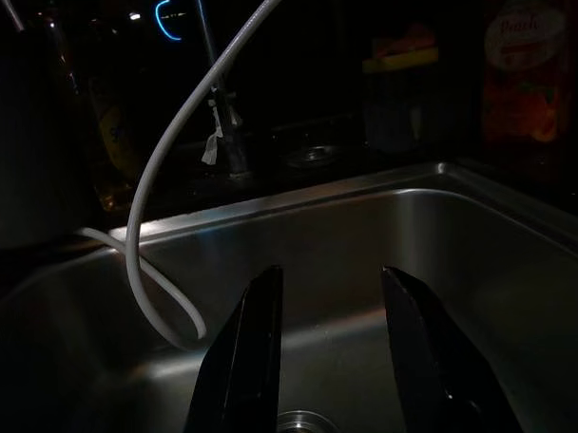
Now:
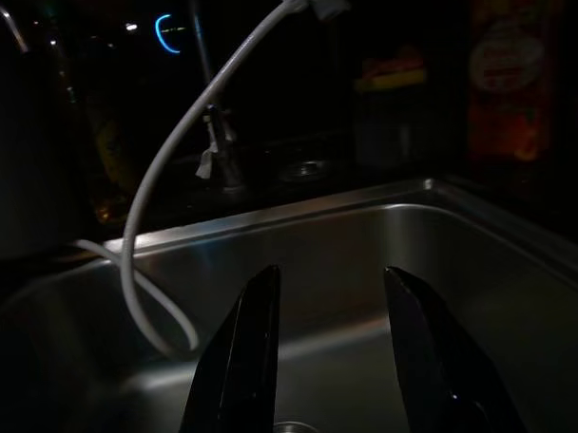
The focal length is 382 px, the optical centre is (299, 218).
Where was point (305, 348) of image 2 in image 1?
[314, 337]
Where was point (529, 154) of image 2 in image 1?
[548, 135]
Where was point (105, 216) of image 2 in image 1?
[111, 203]
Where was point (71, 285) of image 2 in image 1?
[77, 274]
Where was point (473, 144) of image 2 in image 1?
[488, 126]
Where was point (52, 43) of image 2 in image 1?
[52, 25]
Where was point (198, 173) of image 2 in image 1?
[203, 159]
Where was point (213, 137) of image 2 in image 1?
[218, 121]
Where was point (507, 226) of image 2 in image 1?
[524, 210]
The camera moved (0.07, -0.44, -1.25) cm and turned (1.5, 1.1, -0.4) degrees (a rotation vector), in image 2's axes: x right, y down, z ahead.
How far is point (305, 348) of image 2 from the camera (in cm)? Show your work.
Same point in image 1: (314, 337)
Lens distortion: small
Corrected for the turn = (314, 337) rotated by (-1.5, -1.1, 0.4) degrees = (306, 348)
Shift in x = 306 - 305 = 1 px, too small to triangulate
Depth by eye ≈ 51.5 cm
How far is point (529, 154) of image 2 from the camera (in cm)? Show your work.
Same point in image 1: (548, 135)
Lens distortion: small
Corrected for the turn = (548, 135) rotated by (-1.5, -1.1, 0.4) degrees = (537, 148)
Shift in x = 537 - 529 = 8 px, too small to triangulate
Depth by eye ≈ 44.4 cm
